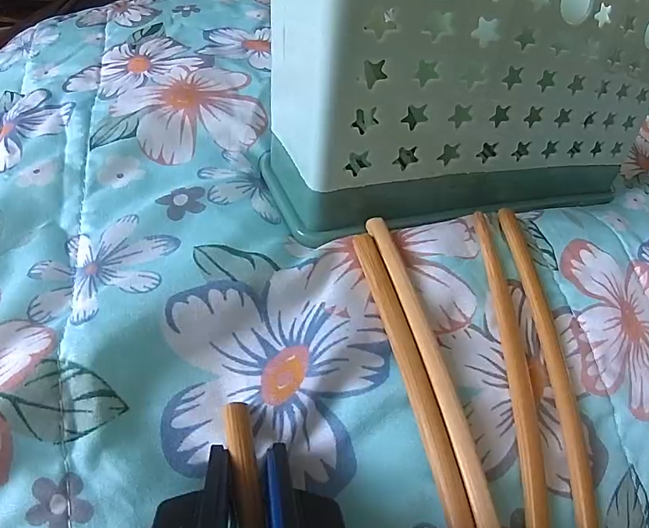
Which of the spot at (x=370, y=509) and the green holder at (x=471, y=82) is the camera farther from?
Probably the green holder at (x=471, y=82).
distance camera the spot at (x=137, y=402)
Its depth is about 0.116 m.
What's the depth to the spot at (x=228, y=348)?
0.130 m.
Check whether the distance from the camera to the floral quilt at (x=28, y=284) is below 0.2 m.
yep
